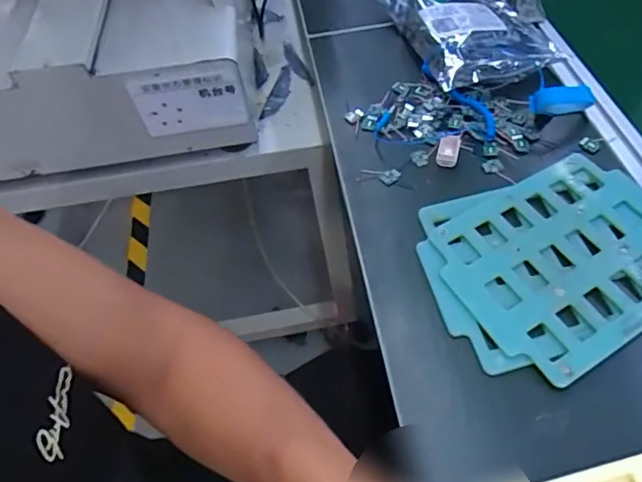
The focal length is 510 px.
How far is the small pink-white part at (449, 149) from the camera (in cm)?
55.9
